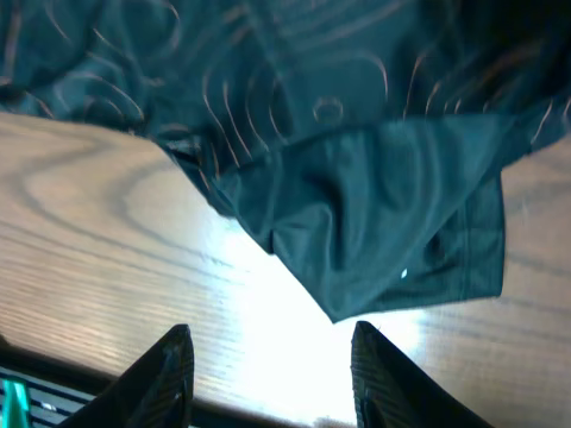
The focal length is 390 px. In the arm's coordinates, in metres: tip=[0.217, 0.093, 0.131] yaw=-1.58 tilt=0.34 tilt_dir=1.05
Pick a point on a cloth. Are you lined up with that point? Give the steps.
Cloth: pixel (343, 113)
Spot straight below the gripper: (336, 222)
Gap right in the picture ≈ -0.002 m
Gap up in the picture ≈ 0.056 m
Picture right, in the arm's axes = (cos(yaw), sin(yaw)) = (cos(-1.58), sin(-1.58)) = (-0.009, -1.000)
Picture up, in the arm's axes = (-sin(yaw), cos(yaw)) = (1.000, -0.009)
Move = gap right × picture right + gap up × picture up = -0.002 × (-0.009, -1.000) + 0.056 × (1.000, -0.009) = (0.056, 0.001) m
Target = tip + move = (0.217, 0.093) + (0.056, 0.001) = (0.273, 0.094) m
Distance to move = √(0.056² + 0.001²) = 0.056 m
Lined up (within 0.02 m)? 0.056 ≥ 0.02, so no
